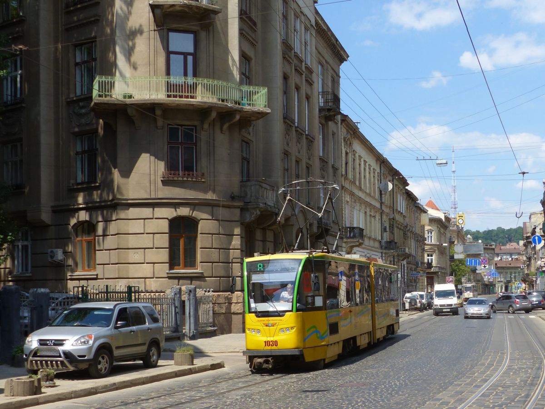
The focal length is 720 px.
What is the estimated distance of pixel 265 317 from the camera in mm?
18250

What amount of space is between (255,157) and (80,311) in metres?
18.3

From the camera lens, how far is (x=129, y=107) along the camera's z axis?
1141 inches

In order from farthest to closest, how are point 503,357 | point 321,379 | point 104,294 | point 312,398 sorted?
point 104,294
point 503,357
point 321,379
point 312,398

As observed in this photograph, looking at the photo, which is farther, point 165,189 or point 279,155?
point 279,155

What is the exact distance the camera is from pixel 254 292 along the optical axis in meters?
18.8

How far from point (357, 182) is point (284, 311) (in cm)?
4179

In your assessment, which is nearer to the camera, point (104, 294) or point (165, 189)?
point (104, 294)

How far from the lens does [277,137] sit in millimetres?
36188

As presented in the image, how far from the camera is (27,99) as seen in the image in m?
32.1

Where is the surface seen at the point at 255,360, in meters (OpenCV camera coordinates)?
(-0.44, 4.05, 18.73)

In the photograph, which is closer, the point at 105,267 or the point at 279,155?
the point at 105,267

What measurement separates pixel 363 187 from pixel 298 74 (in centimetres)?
2311

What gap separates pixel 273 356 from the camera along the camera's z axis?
1842 centimetres

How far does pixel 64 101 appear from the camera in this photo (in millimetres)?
31625

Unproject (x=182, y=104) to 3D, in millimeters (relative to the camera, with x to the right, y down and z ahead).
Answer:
(-3630, -4032, 29078)

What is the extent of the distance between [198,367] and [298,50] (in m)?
26.1

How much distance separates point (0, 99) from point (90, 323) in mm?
19616

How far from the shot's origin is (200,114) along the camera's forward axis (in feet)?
99.1

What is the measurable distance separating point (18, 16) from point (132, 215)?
11.0 meters

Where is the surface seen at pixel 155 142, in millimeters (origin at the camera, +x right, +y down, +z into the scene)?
(-4826, -2548, 29688)

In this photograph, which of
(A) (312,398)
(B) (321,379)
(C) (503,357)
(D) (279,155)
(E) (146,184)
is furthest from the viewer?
(D) (279,155)

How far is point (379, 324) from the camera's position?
26250 mm
